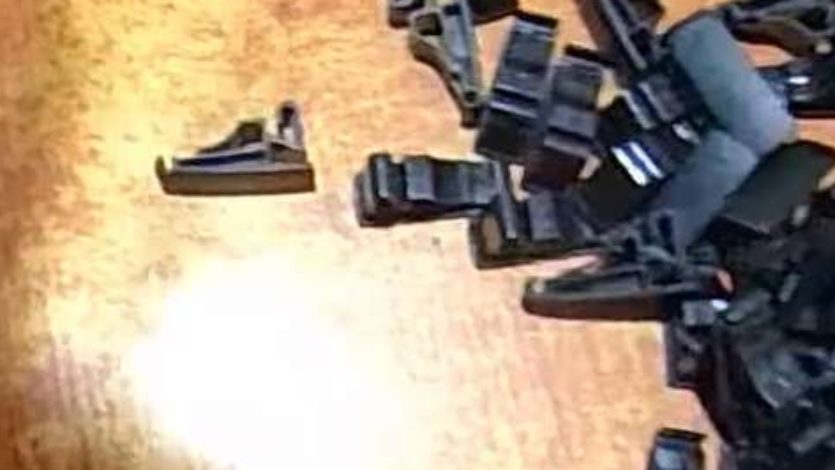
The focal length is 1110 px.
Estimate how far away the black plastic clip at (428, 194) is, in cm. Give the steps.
Opposite edges: (353, 189), (502, 189)
Actual span ≈ 2.9 cm
Span in the image = 502 - 353 = 149 px
Depth = focal length · actual span / span in the image = 1110 · 2.9 / 149 = 21.6 cm
